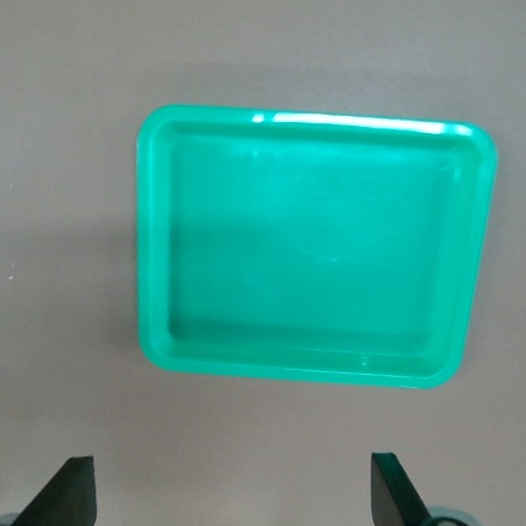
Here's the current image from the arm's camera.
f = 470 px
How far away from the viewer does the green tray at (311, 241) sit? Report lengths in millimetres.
477 mm
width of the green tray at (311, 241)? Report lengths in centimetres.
33.1 cm
